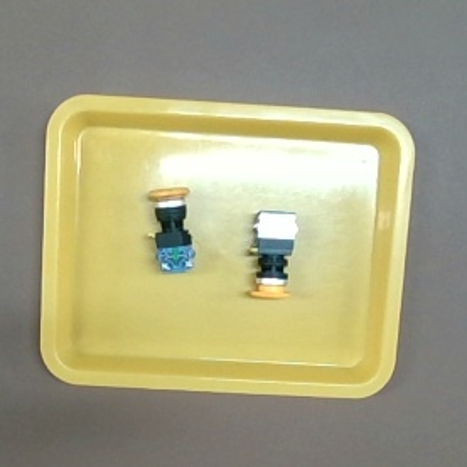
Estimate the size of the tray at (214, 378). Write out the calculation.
Actual span ≈ 33.2 cm
Edge pixels: (42, 237), (404, 257)
Span in the image = √((404 - 42)² + (257 - 237)²) = 363 px
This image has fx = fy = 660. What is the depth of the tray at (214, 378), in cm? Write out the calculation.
Depth = focal length · actual span / span in the image = 660 · 33.2 / 363 = 60.4 cm
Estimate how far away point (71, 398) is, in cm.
64.1
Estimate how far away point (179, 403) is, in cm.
64.2
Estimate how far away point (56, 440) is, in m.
0.65
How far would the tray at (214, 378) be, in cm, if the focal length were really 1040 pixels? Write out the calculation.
Depth = focal length · actual span / span in the image = 1040 · 33.2 / 363 = 95.1 cm
